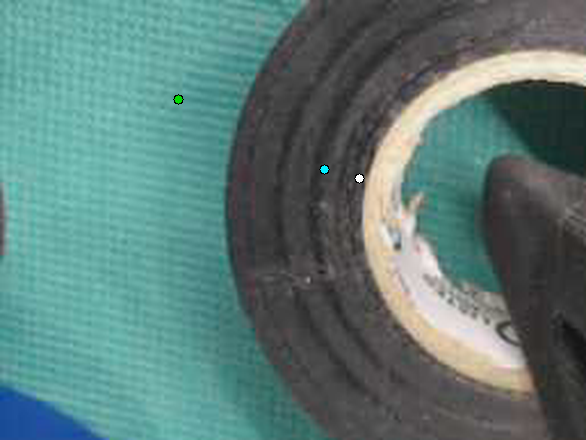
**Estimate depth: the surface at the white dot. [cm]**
roughly 15.8 cm

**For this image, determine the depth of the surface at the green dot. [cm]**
roughly 17.9 cm

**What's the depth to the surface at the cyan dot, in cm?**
roughly 15.8 cm

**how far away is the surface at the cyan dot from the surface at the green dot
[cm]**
roughly 2.8 cm

